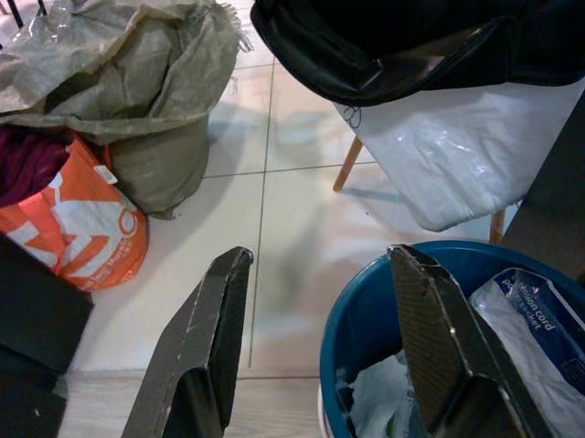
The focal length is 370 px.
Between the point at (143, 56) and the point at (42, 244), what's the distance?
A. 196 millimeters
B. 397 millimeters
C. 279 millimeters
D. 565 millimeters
B
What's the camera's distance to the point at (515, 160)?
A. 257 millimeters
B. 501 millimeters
B
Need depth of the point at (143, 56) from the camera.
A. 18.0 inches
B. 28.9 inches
B
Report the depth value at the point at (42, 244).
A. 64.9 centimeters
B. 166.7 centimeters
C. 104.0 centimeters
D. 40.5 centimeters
A
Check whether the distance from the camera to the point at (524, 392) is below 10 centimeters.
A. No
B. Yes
B
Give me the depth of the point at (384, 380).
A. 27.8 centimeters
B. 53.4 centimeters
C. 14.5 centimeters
B
